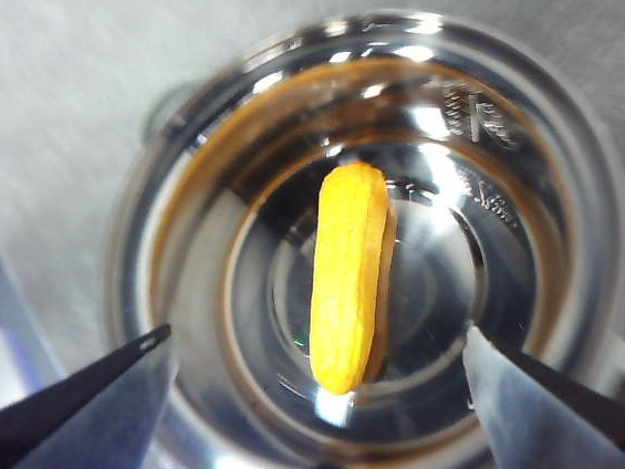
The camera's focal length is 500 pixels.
**Question:** Give me the depth of the spot at pixel x=427, y=19. Use centimetres.
**Answer:** 24.1

**Question:** Compare the depth of the spot at pixel x=240, y=326 and the corn at x=347, y=277. Which is farther?
**Answer:** spot at pixel x=240, y=326

**Question:** farther from camera: the spot at pixel x=445, y=352 or the spot at pixel x=610, y=267?
**Answer:** spot at pixel x=445, y=352

